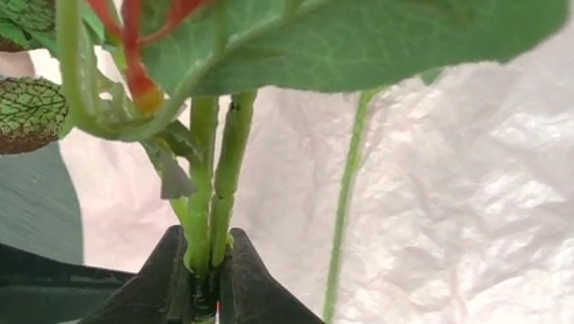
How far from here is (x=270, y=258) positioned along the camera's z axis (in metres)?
0.413

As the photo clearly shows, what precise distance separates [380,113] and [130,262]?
21.6cm

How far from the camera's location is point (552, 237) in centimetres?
36.2

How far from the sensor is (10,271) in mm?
181

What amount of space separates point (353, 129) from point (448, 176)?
68 millimetres

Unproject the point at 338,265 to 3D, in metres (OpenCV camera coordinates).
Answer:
(0.033, 0.069, 0.399)

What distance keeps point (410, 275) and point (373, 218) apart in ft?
0.140

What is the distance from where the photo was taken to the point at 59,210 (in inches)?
18.61

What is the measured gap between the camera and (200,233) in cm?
12.1

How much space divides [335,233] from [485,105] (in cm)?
12.4

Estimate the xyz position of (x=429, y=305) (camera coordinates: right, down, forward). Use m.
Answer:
(0.088, 0.091, 0.381)

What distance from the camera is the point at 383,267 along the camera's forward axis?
39.1cm

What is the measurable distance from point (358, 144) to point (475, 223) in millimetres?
87

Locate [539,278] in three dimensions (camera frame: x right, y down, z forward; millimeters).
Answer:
(147, 69, 363)

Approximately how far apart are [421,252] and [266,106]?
143mm

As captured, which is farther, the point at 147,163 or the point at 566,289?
the point at 147,163

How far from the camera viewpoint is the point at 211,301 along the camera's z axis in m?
0.109

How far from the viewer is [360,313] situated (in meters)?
0.393

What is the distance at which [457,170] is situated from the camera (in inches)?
15.06
